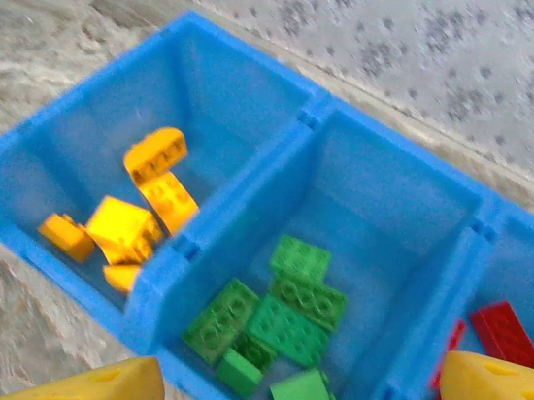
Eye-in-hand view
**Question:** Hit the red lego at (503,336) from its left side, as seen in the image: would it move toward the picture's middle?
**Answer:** no

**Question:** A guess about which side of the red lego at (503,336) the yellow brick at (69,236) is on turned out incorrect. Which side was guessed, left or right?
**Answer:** right

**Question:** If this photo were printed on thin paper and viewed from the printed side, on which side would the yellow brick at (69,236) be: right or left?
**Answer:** left

